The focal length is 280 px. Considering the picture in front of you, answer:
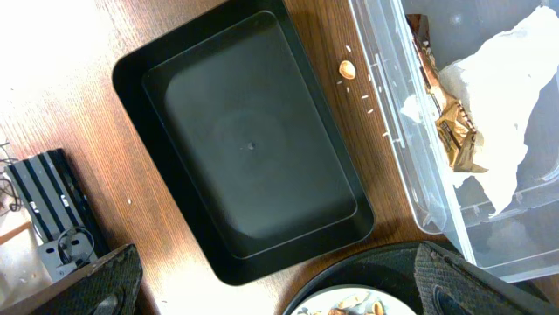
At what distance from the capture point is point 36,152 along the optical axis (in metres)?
0.343

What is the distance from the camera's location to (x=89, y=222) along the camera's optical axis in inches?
13.59

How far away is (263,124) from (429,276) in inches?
9.93

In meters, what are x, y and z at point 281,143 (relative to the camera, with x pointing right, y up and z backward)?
(0.001, 0.016, -0.323)

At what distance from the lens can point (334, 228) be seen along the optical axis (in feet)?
1.097

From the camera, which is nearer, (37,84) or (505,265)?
(505,265)

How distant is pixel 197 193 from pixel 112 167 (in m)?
0.109

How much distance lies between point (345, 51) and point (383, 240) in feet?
0.727

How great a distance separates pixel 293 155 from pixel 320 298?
0.174 m

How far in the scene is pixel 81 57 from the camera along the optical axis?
0.318m

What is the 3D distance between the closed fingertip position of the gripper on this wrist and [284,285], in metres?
0.293

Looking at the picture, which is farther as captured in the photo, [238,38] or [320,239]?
[320,239]

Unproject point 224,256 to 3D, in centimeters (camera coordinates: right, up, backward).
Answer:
(-6.7, -12.0, -34.4)

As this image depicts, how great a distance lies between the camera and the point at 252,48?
11.95 inches

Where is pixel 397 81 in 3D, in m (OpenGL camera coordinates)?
(0.120, 0.078, -0.288)

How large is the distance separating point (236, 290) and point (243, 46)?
11.69 inches

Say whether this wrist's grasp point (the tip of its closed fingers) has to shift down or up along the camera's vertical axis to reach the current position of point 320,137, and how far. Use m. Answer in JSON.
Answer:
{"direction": "up", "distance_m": 0.056}

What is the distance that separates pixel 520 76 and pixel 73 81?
1.560ft

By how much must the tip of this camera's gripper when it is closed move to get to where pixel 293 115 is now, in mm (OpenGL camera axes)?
(15, 81, -220)

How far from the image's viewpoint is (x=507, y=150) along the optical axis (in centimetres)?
27.5

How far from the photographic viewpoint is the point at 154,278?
368 mm

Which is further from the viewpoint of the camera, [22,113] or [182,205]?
[22,113]

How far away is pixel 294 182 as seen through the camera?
331 millimetres

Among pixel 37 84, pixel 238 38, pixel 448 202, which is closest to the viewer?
pixel 448 202

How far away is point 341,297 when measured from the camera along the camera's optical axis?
33.9cm

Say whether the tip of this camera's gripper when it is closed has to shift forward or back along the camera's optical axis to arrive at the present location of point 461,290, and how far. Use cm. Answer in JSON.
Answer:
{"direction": "back", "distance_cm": 2.3}

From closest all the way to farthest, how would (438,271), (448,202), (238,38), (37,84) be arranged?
(438,271) < (448,202) < (238,38) < (37,84)
